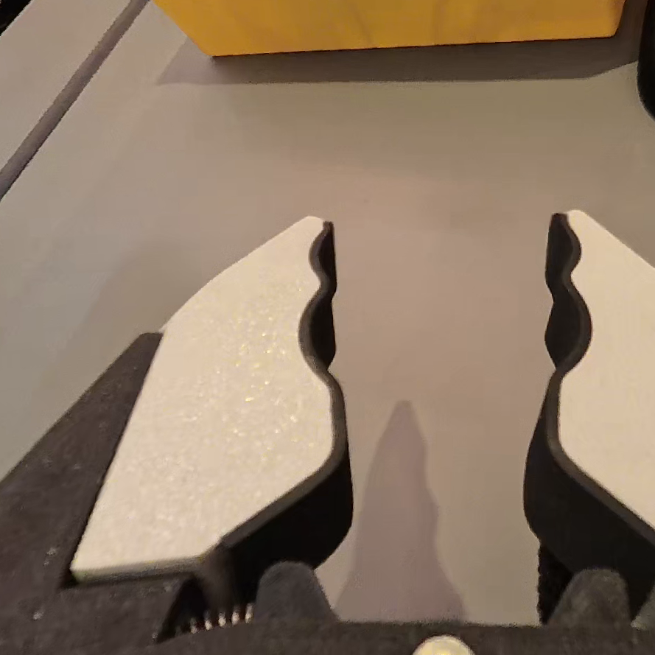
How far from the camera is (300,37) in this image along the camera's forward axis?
1.092ft

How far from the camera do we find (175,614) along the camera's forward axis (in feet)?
0.217

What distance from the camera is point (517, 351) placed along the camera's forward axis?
20.3 cm

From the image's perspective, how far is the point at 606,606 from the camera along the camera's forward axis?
56 millimetres

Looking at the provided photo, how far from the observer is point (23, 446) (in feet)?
1.003

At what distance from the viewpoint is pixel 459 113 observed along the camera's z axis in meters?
0.268

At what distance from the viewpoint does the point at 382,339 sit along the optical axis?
0.769ft

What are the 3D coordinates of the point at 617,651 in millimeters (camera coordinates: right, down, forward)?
(26, 28, 50)

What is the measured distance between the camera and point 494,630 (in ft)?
0.173

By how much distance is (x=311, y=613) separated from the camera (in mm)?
62
